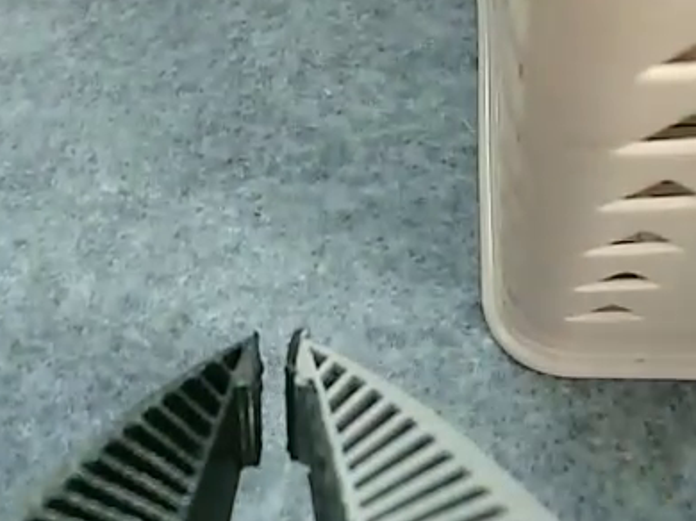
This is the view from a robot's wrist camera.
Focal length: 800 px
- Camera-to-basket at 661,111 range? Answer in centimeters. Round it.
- around 9 cm
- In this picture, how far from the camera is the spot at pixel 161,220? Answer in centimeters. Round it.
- around 21 cm
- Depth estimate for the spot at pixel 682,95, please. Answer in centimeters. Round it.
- around 9 cm
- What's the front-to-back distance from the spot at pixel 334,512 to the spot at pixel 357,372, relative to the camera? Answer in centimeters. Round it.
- around 2 cm
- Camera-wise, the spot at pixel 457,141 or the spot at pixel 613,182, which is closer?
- the spot at pixel 613,182
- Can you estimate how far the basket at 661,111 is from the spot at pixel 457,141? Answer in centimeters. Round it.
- around 12 cm
